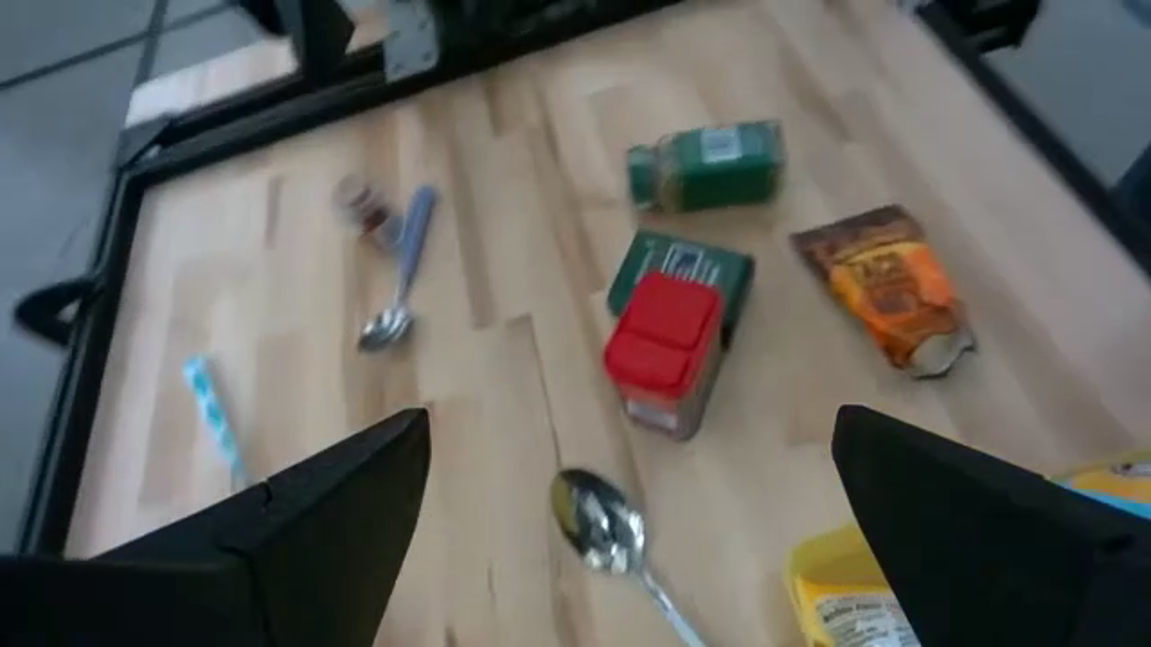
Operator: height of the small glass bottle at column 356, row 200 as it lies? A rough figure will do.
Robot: 6 centimeters
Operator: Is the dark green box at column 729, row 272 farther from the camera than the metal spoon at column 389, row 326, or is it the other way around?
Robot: the metal spoon
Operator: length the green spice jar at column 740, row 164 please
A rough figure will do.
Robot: 10 centimeters
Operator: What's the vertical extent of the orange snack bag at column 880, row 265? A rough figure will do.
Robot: 4 centimeters
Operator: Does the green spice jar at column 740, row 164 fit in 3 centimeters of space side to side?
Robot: no
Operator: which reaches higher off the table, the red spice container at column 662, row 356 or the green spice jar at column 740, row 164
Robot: the red spice container
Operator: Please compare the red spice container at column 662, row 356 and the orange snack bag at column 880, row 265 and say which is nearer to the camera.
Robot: the red spice container
